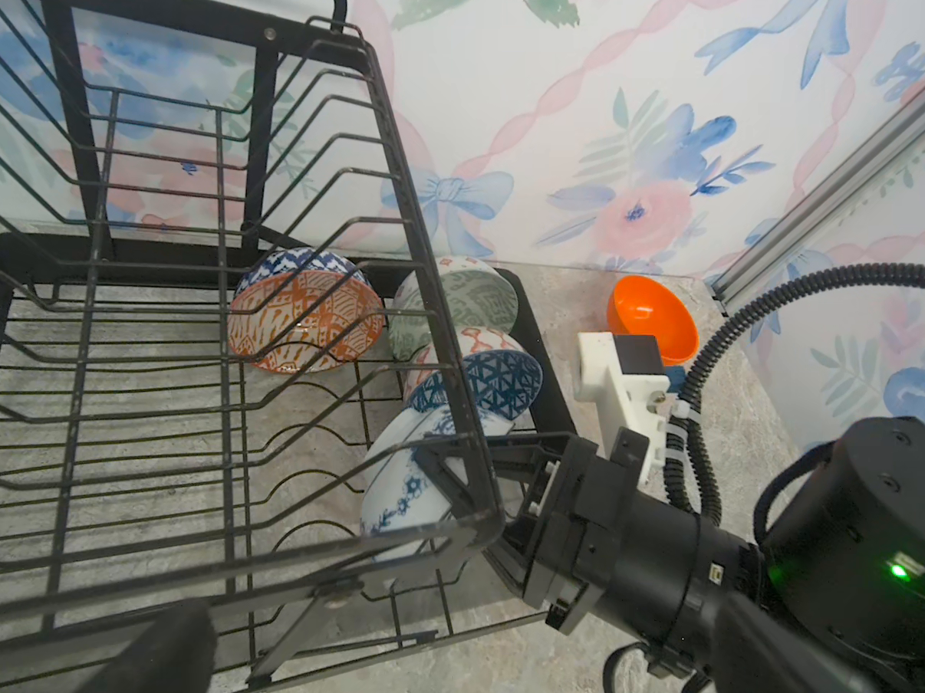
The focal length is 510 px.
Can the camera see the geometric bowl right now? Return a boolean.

true

